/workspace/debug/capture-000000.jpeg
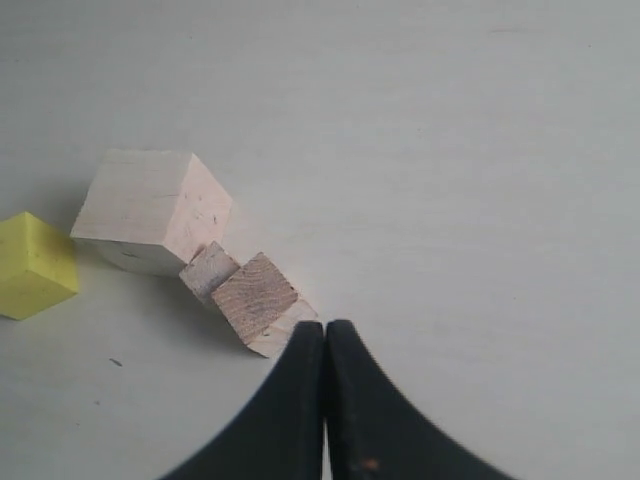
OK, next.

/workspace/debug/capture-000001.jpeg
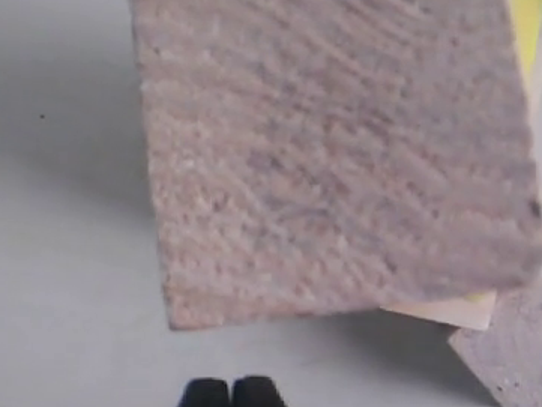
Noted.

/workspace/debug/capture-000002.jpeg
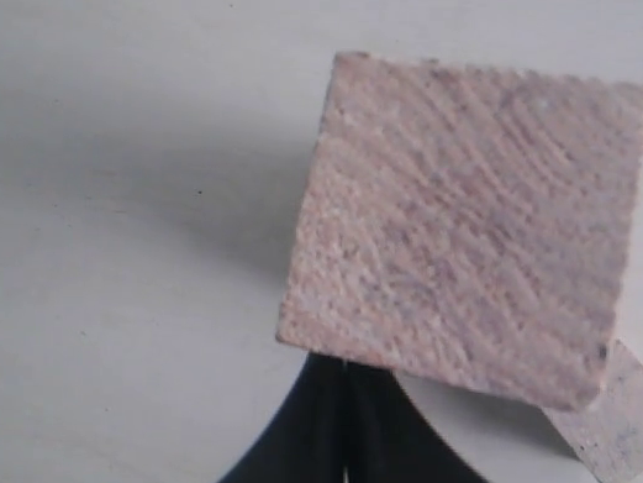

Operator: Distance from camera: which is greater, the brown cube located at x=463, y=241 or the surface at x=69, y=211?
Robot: the surface at x=69, y=211
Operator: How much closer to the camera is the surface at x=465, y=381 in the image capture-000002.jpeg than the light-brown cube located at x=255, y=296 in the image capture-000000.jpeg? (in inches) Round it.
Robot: 10 inches
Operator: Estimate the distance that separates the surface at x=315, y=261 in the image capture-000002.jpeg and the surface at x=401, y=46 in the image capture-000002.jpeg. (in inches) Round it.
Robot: 9 inches
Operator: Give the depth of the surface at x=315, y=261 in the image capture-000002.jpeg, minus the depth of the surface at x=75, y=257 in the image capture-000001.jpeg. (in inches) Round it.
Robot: -8 inches
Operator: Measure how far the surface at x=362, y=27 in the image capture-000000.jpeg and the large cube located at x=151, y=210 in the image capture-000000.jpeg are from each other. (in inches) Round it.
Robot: 11 inches
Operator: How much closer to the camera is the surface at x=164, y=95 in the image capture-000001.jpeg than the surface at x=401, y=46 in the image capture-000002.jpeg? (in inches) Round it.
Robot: 7 inches
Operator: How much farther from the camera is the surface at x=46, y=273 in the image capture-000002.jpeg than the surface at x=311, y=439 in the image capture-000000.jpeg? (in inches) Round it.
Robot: 10 inches
